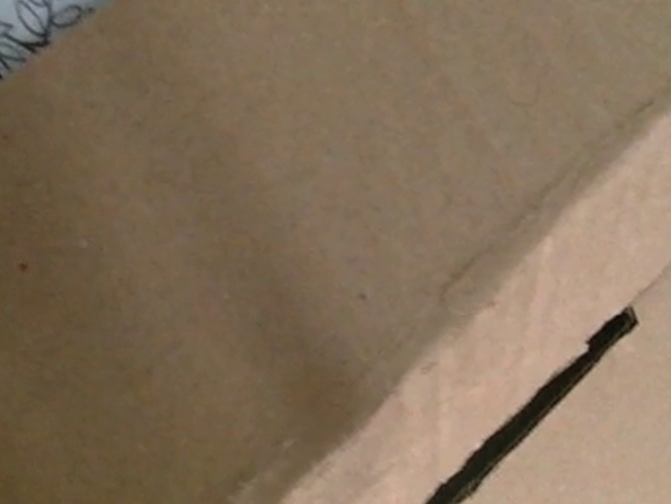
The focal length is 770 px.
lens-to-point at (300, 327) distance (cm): 8.8
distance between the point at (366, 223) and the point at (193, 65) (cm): 2.7
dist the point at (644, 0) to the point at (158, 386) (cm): 8.2
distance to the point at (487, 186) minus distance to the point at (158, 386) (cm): 2.0
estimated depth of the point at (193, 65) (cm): 8.0
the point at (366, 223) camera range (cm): 9.2
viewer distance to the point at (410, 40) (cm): 9.4
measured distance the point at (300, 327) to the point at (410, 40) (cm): 3.6
